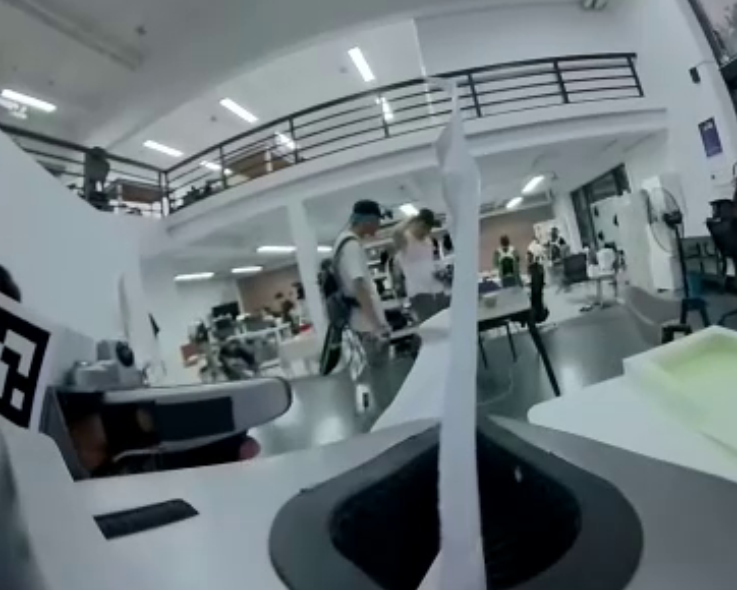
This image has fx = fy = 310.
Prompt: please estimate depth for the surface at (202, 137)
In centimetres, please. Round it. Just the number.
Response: 661

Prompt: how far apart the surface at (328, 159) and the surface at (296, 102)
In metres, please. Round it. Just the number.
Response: 3.33

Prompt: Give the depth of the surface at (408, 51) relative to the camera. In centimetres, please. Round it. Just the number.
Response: 456

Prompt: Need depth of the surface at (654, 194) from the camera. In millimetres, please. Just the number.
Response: 2790

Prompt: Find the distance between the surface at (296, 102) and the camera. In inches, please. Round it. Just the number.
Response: 234

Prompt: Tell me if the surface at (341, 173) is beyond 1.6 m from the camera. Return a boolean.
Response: true

